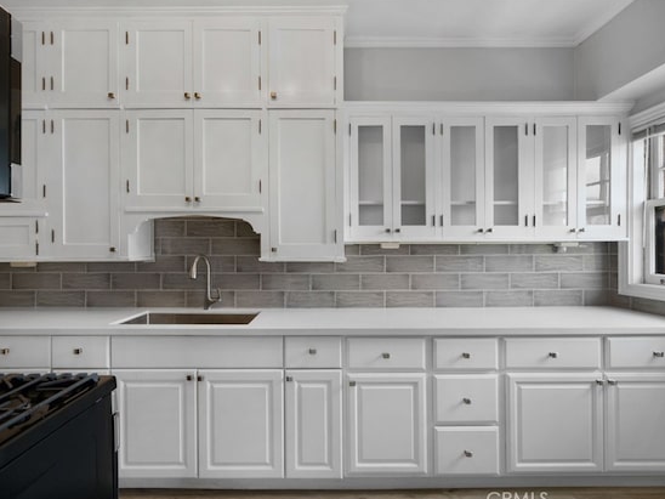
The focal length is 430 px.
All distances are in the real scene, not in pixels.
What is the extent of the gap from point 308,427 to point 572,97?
9.03 ft

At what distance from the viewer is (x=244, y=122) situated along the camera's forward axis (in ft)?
8.33

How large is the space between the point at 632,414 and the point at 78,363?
293 centimetres

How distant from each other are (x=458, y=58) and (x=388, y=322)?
1892 millimetres

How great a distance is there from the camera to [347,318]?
8.29 feet

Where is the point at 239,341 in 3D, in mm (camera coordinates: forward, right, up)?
(2262, -488, -484)

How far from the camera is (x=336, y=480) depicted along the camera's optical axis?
7.63 feet

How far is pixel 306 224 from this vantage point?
2.57 metres

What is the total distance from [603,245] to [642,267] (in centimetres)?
27

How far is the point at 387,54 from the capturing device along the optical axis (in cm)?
299

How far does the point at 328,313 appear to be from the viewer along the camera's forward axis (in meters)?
2.69

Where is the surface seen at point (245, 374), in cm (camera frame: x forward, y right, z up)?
(226, -45, -65)

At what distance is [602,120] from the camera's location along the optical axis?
2.78 m

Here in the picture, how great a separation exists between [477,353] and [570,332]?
1.63 feet

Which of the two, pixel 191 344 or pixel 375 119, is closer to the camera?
pixel 191 344

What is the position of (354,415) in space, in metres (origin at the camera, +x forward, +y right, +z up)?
(2.28, 0.12, -0.87)

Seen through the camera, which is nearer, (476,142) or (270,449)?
(270,449)

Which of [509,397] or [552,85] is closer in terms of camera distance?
[509,397]

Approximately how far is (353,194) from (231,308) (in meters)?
1.11

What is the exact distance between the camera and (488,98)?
3007 mm

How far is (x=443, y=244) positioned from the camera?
2962mm
